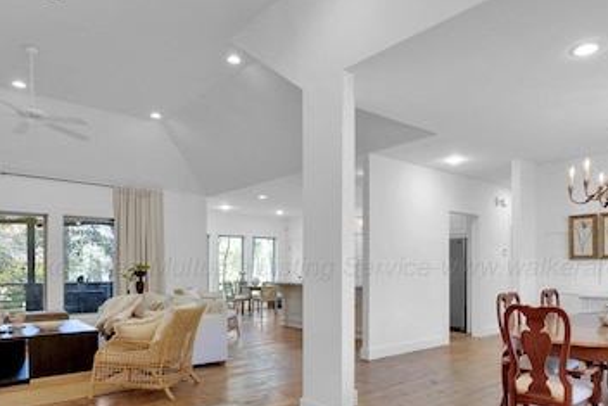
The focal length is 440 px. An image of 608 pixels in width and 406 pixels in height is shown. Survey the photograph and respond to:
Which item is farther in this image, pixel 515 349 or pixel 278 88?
pixel 278 88

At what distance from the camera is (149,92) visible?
612 cm

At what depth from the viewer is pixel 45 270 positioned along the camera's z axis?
7.72m

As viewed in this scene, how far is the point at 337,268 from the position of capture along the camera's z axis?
3154mm

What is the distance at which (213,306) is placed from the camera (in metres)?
5.26

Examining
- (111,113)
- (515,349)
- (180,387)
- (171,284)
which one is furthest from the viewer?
(171,284)

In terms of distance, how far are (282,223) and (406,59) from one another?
10.4 metres

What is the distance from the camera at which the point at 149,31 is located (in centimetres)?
455

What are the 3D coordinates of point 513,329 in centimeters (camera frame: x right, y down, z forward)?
(137, 82, 265)

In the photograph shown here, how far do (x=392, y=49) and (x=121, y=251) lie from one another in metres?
6.85

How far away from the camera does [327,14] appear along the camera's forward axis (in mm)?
3480

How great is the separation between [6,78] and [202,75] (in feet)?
7.44

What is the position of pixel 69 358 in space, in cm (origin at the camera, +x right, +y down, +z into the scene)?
(-242, 166, 467)

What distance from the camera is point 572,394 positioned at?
2.30m

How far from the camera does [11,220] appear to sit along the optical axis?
767 centimetres

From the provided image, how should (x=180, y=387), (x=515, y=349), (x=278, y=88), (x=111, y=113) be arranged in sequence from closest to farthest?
(x=515, y=349), (x=180, y=387), (x=278, y=88), (x=111, y=113)

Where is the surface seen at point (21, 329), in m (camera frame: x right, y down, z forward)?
(-3.03, 1.41, 4.94)

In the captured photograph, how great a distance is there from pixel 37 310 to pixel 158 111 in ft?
13.1

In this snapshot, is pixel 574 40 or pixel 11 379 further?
pixel 11 379

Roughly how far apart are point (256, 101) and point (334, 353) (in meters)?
3.64

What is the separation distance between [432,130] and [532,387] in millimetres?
2958

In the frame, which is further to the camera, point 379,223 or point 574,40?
point 379,223

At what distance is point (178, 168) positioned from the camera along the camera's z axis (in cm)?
847
